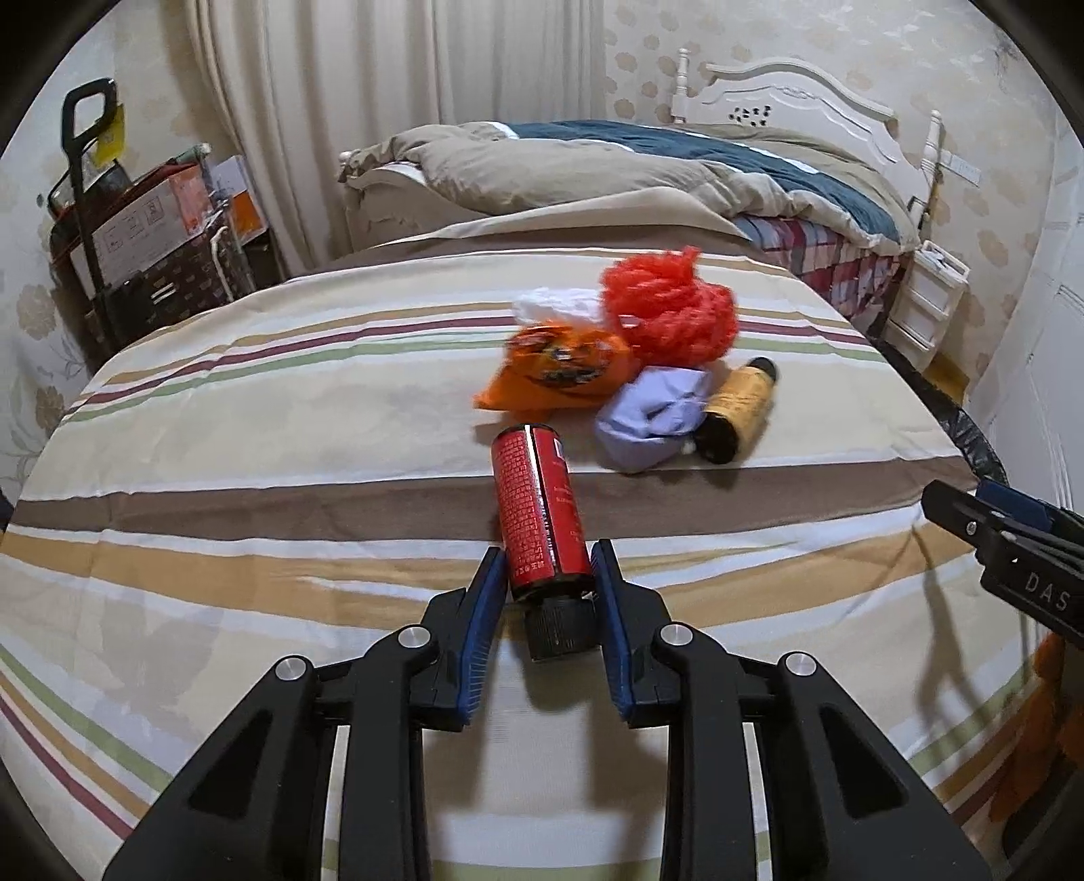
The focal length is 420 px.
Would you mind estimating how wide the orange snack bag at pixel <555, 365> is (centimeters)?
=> 3.4 cm
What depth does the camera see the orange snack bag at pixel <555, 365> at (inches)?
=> 6.2 in
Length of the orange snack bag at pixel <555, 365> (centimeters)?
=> 5.6 cm
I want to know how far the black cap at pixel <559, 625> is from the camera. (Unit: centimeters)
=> 10.1 cm
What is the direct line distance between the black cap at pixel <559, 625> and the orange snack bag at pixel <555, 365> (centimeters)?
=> 9.6 cm
